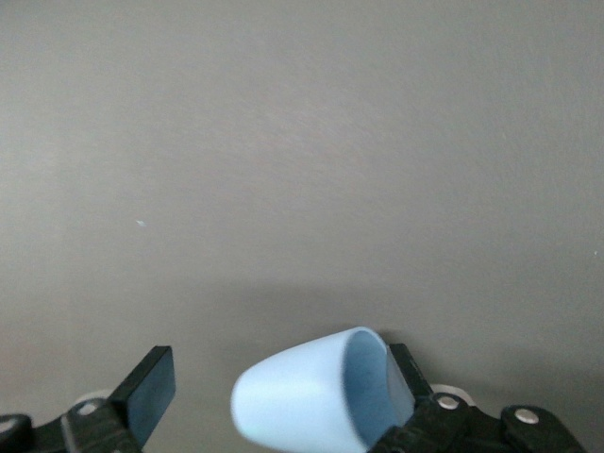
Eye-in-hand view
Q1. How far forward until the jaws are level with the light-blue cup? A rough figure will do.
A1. That'd be 34 mm.

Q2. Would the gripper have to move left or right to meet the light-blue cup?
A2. Pretty sure it's right.

